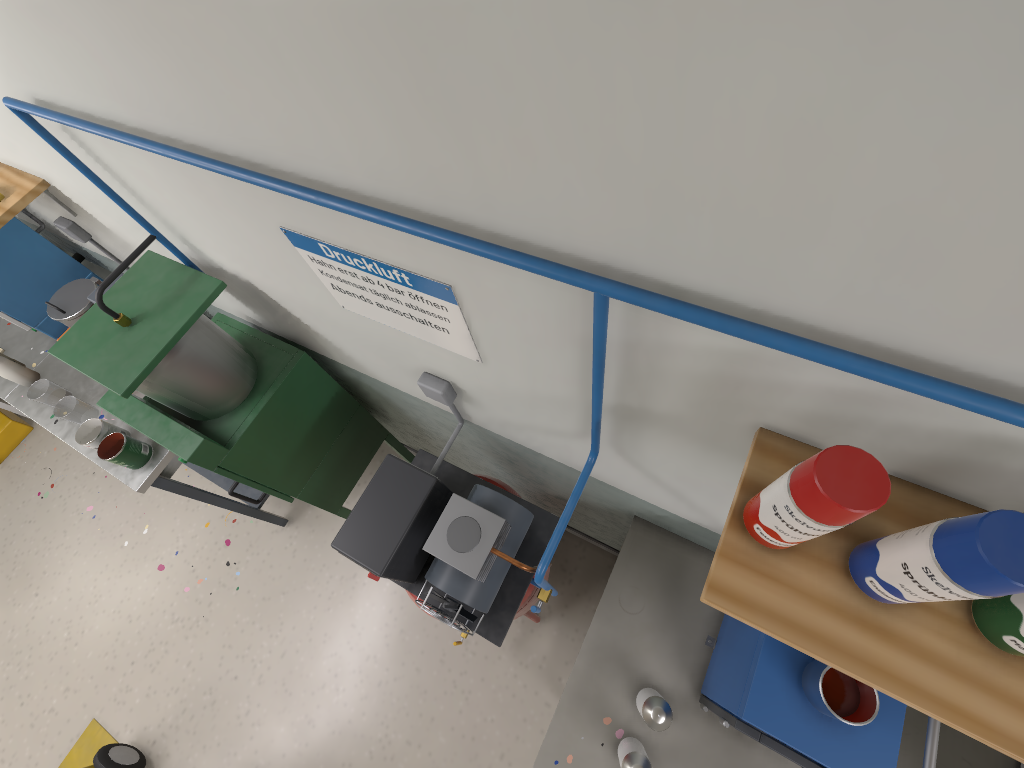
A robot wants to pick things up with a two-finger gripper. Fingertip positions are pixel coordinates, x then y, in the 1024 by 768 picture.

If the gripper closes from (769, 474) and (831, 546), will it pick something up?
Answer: No

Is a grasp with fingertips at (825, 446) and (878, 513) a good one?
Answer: Yes

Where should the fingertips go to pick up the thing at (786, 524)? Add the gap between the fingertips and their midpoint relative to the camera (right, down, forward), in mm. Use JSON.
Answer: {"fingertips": [[801, 450], [866, 529]], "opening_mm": 80, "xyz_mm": [289, 94, 425]}

